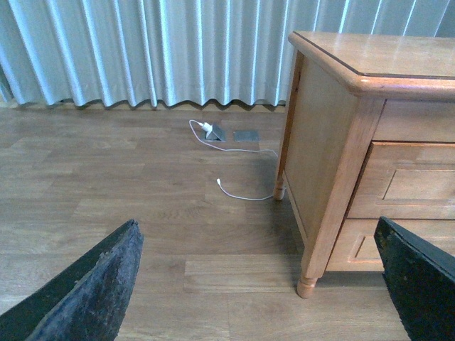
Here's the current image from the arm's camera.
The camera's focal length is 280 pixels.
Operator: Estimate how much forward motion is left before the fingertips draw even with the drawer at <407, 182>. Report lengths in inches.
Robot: 12.1
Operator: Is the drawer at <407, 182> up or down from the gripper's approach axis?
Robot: down
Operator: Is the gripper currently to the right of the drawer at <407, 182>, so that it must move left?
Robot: no
